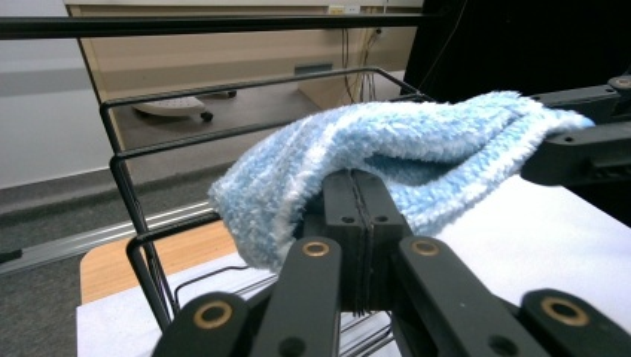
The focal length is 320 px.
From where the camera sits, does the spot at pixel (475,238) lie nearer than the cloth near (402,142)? no
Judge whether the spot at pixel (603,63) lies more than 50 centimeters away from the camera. yes
